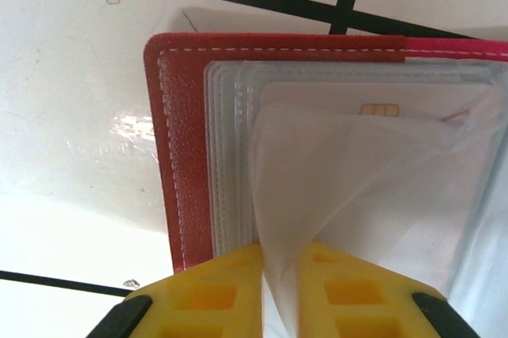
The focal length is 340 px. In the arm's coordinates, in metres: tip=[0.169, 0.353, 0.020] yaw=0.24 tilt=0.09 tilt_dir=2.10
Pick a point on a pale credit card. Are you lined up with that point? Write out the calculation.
Pale credit card: pixel (383, 100)
Spot straight below the gripper: (279, 261)
Error right in the picture: about 0.025 m
Error up in the picture: about 0.045 m
Picture right, in the arm's axes = (cos(yaw), sin(yaw)) = (cos(0.24), sin(0.24)) = (0.971, 0.238)
Picture up, in the arm's axes = (-sin(yaw), cos(yaw)) = (-0.238, 0.971)
Move = error right * picture right + error up * picture up = 0.025 * (0.971, 0.238) + 0.045 * (-0.238, 0.971) = (0.014, 0.050) m
New position = tip + move = (0.169, 0.353) + (0.014, 0.050) = (0.183, 0.403) m
Length of the move = sqrt(0.014^2 + 0.050^2) = 0.052 m
Lined up (within 0.02 m)? 0.052 >= 0.02, so no
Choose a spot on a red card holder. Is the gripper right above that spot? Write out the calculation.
Red card holder: pixel (183, 151)
Spot straight below the gripper: (279, 261)
Error right in the picture: about -0.024 m
Error up in the picture: about 0.032 m
Picture right, in the arm's axes = (cos(yaw), sin(yaw)) = (cos(0.24), sin(0.24)) = (0.971, 0.238)
Picture up, in the arm's axes = (-sin(yaw), cos(yaw)) = (-0.238, 0.971)
Move = error right * picture right + error up * picture up = -0.024 * (0.971, 0.238) + 0.032 * (-0.238, 0.971) = (-0.031, 0.025) m
New position = tip + move = (0.169, 0.353) + (-0.031, 0.025) = (0.138, 0.378) m
Length of the move = sqrt((-0.031)^2 + 0.025^2) = 0.040 m
Lined up (within 0.02 m)? 0.040 >= 0.02, so no
